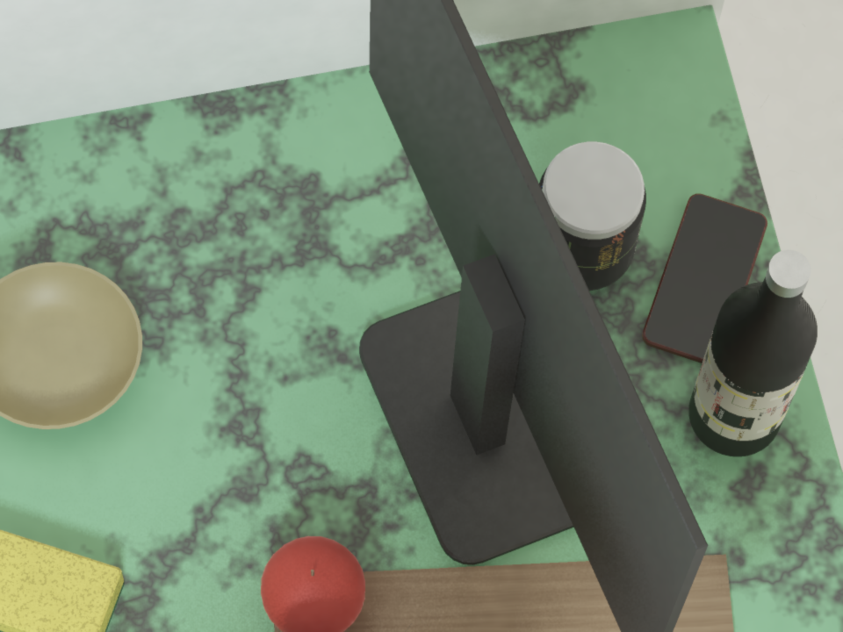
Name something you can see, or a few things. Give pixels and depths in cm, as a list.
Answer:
- bottle [755, 360]: 205.1 cm
- jar [596, 208]: 218.2 cm

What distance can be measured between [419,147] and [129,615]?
43.3cm

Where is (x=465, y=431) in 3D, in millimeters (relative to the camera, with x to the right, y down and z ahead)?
(36, 93, 2224)

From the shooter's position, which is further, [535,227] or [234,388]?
[234,388]

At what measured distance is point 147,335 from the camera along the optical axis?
7.411 ft

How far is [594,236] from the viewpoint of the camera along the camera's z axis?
218.1cm

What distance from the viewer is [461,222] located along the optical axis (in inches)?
81.64

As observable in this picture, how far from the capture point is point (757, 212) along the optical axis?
7.560ft

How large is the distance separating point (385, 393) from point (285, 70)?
0.985 ft

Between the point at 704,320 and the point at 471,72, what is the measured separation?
0.488 meters

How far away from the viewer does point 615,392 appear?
1.787 metres

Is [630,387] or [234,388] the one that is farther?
[234,388]

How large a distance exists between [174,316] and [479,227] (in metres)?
0.357

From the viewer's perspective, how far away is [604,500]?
1.938 meters

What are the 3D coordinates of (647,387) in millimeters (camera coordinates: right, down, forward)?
(184, 58, 2253)

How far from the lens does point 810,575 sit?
219.7 cm

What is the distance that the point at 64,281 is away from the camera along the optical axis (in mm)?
2253

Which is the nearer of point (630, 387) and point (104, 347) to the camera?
point (630, 387)
